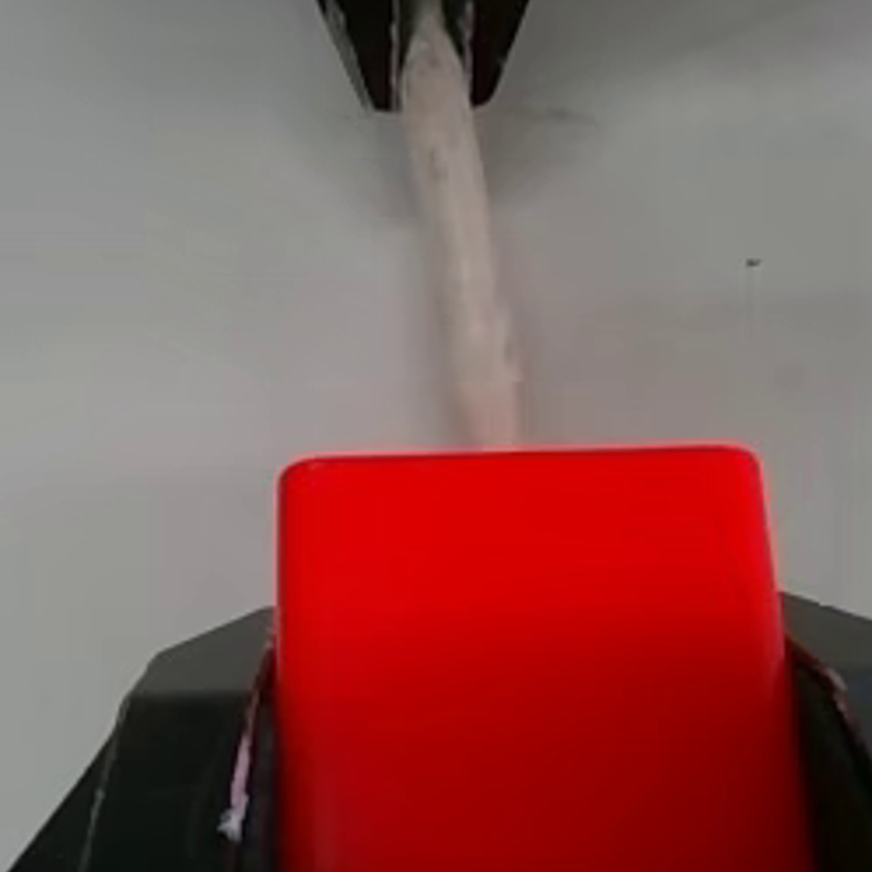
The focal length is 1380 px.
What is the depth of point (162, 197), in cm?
11.5
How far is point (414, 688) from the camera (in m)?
0.08
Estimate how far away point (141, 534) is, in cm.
10.5
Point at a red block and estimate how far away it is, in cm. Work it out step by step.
Location: (534, 705)
Edges: (277, 719), (788, 702)
Span in the image = sqrt((788 - 277)^2 + (719 - 702)^2) = 511 px
Actual span ≈ 2.9 cm
Distance = focal length * actual span / span in the image = 1380 * 2.9 / 511 = 7.8 cm
